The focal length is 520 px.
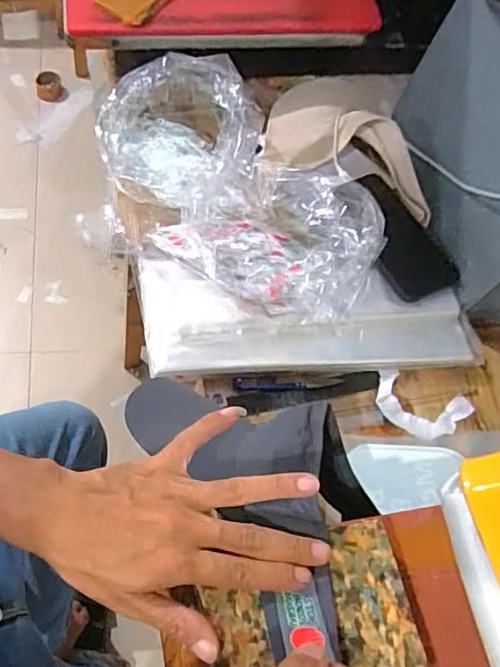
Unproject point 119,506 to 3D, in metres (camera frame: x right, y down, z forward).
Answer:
(-0.084, 0.110, 0.305)

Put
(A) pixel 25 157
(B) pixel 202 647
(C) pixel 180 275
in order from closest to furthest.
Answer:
(B) pixel 202 647 < (C) pixel 180 275 < (A) pixel 25 157

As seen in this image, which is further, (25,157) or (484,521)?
(25,157)

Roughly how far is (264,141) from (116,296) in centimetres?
80.3

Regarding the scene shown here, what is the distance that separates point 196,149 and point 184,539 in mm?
539

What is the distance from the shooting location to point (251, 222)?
0.654m

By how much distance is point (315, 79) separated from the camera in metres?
0.837

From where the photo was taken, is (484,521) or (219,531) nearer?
(484,521)

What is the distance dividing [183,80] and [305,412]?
464 mm

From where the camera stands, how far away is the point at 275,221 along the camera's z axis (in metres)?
0.646

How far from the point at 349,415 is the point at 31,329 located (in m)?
1.061

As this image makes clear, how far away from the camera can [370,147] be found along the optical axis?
736mm

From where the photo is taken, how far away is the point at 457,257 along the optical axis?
26.60 inches

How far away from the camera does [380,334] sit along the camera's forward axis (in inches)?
24.63

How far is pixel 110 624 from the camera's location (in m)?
1.045

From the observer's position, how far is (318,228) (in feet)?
2.057

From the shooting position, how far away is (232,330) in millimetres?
572

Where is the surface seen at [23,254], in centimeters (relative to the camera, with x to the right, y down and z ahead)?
(-68.1, -22.6, 147.2)

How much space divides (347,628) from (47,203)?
1482mm

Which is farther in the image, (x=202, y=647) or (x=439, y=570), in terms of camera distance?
(x=439, y=570)

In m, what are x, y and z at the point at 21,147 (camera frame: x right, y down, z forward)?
(-0.764, -0.597, 1.676)

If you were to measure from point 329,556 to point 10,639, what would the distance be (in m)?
0.318

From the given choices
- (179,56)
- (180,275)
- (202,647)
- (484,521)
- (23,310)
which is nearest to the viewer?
(484,521)
